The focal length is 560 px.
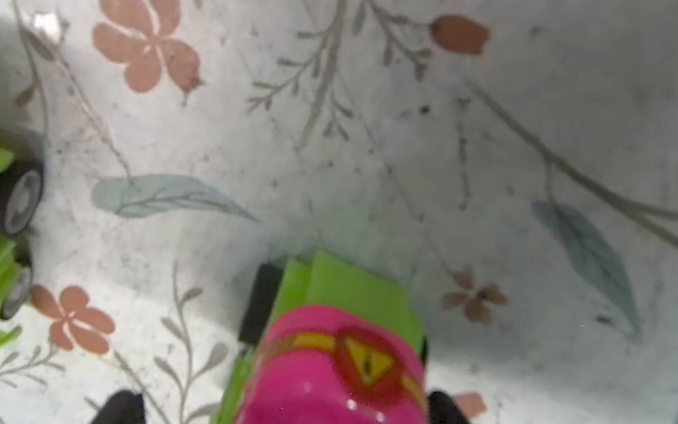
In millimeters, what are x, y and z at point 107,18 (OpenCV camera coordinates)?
(-37, -29, 84)

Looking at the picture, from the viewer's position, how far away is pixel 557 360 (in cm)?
11.2

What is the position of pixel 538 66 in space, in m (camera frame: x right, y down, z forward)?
(0.028, -0.020, 0.082)

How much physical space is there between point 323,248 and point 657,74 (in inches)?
2.27

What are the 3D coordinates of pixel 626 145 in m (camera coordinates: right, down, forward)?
(0.042, -0.010, 0.088)

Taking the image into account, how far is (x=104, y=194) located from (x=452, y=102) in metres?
0.06

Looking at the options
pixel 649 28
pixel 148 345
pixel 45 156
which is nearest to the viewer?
pixel 649 28

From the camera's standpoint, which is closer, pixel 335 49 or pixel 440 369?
pixel 335 49

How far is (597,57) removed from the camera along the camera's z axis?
81mm

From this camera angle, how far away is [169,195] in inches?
3.96

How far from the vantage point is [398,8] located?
0.261ft

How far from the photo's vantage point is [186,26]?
8.3cm

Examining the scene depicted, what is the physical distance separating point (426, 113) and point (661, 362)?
0.06 meters

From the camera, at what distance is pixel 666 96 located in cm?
8.4

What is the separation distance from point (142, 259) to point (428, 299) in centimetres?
5.4

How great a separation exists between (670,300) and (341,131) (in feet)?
0.20

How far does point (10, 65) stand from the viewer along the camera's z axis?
0.09 meters

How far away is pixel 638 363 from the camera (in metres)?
0.11

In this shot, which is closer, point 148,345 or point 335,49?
point 335,49

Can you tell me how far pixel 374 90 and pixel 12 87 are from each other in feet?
0.21

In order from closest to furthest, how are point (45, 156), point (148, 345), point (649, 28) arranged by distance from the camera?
point (649, 28) → point (45, 156) → point (148, 345)

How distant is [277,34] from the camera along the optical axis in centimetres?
8.3
